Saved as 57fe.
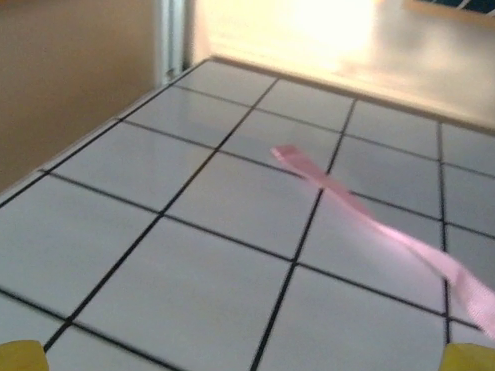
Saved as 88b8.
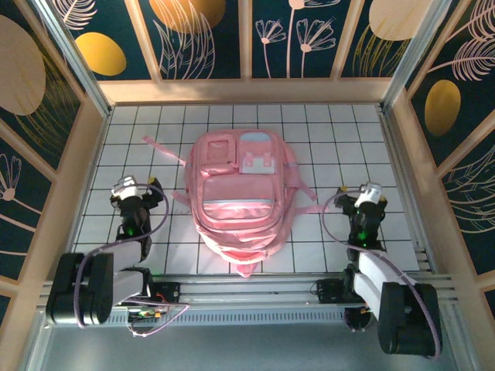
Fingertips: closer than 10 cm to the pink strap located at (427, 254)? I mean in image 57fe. No
